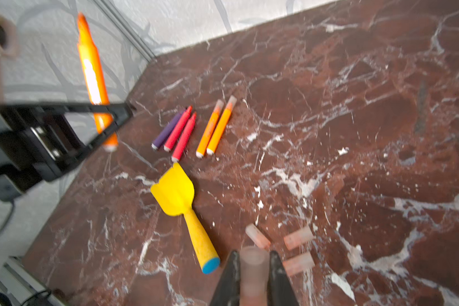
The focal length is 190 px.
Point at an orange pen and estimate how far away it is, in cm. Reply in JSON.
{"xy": [214, 142], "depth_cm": 37.6}
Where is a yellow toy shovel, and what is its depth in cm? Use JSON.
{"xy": [173, 192], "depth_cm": 35.5}
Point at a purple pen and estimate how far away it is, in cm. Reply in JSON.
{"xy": [161, 138], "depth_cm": 45.5}
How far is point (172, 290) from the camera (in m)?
0.28
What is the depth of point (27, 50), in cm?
50.9
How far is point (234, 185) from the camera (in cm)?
32.3
